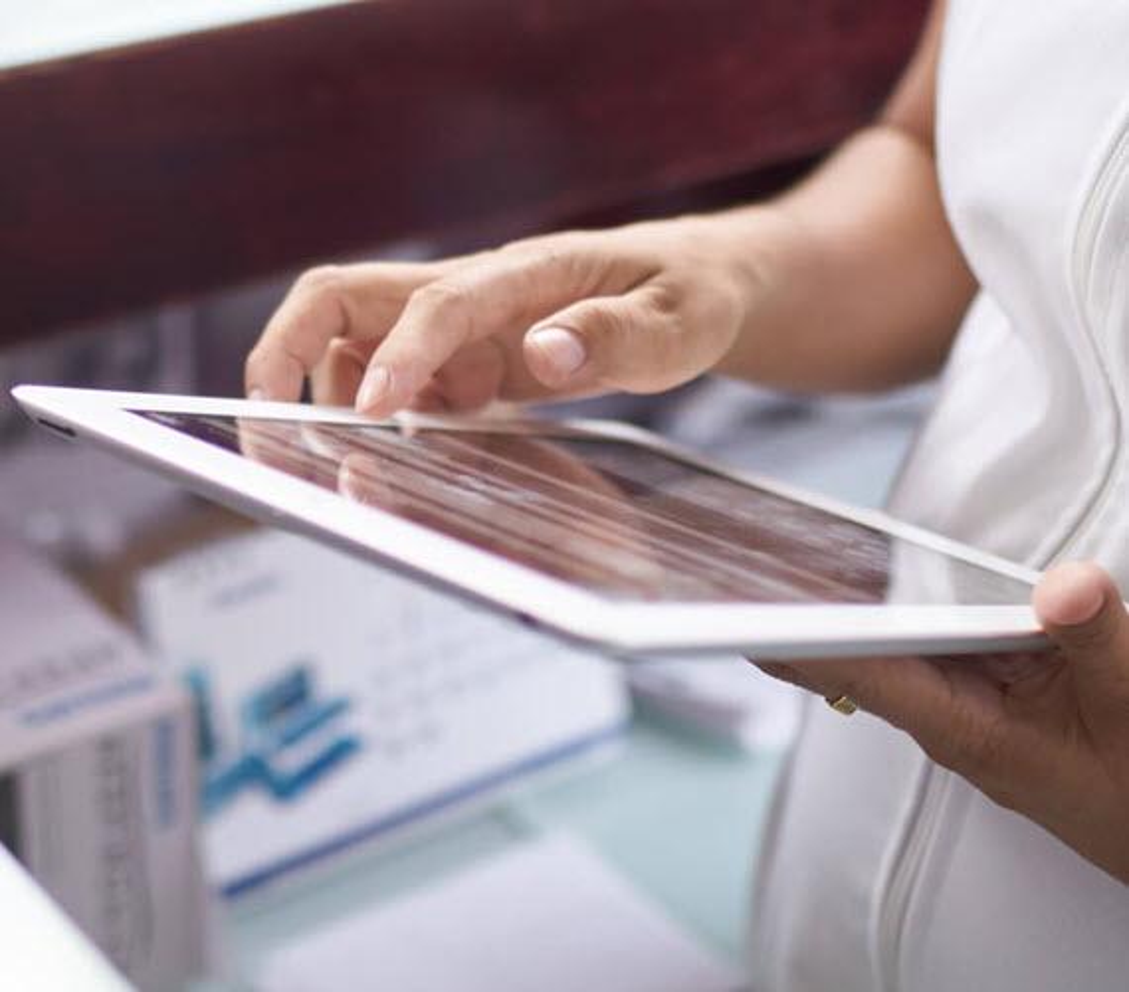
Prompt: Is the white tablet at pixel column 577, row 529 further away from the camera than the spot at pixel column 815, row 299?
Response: nope

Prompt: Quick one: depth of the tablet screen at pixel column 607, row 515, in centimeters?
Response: It's about 62.6 centimeters away.

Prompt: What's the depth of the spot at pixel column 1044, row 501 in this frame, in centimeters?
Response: About 71.8 centimeters.

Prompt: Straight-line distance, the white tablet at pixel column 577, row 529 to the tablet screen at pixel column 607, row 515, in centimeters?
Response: My estimate is 3.6 centimeters.

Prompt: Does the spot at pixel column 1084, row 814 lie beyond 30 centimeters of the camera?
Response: yep

